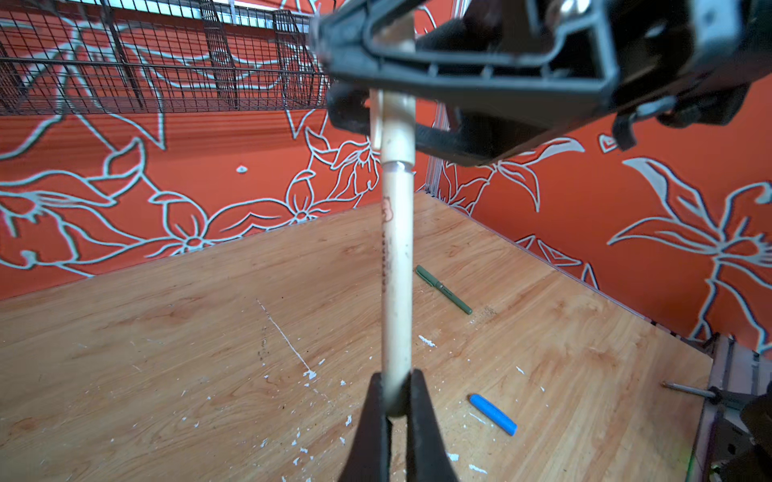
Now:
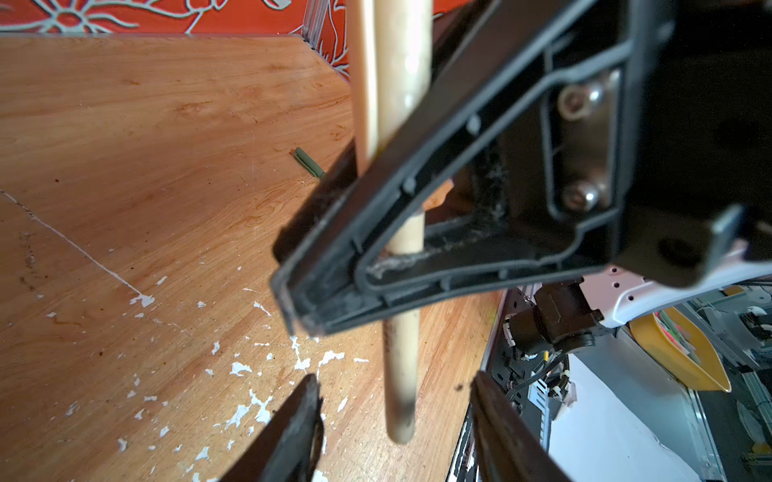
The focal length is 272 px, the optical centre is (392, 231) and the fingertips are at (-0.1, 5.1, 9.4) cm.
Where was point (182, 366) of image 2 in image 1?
[325, 430]
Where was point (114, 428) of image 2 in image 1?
[281, 467]
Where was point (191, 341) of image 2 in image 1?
[333, 410]
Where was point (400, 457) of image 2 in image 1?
out of view
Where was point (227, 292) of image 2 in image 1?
[360, 375]
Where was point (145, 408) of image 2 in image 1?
[299, 457]
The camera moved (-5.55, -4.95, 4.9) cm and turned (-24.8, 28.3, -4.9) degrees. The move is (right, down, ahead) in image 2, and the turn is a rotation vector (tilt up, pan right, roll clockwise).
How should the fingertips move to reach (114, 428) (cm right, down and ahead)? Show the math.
Same point in image 1: (281, 467)
Lens distortion: small
Corrected for the turn = (281, 467) rotated by (24.8, -28.3, 4.9) degrees = (112, 340)
Parallax in y = 340 - 428 = -88 px
Pixels from centre = 340 - 231 = 109 px
Depth = (focal length · move down - pixels from centre · move ahead) / parallax = (272 · (-4.95) - 109 · 4.9) / (-88) = (-1346.4 - 534.1) / (-88) = -1880.5 / (-88) = 21.4 cm
Right of the camera ≈ -22.0 cm
Down from the camera ≈ 14.6 cm
Offset = (right, down, depth) - fingertips = (-22.0, 14.6, 21.4) - (-0.1, 5.1, 9.4) = (-21.9, 9.5, 12.0) cm
Between the fingers? no
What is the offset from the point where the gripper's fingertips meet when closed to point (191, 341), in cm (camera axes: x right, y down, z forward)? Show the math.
Same point in image 1: (333, 410)
Lens distortion: small, but non-square pixels can throw off triangulation
Depth ≈ 25.6 cm
Right of the camera ≈ -19.1 cm
Down from the camera ≈ 9.7 cm
Offset = (right, down, depth) - fingertips = (-19.1, 9.7, 25.6) - (-0.1, 5.1, 9.4) = (-19.0, 4.6, 16.2) cm
Between the fingers? no
